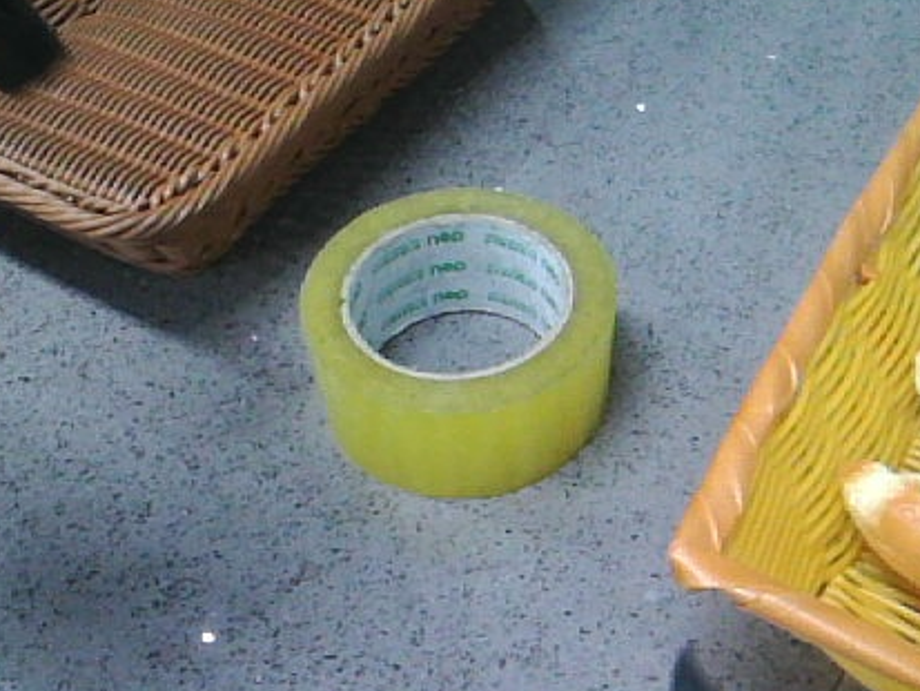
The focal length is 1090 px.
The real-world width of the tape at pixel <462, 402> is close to 4.1 inches.
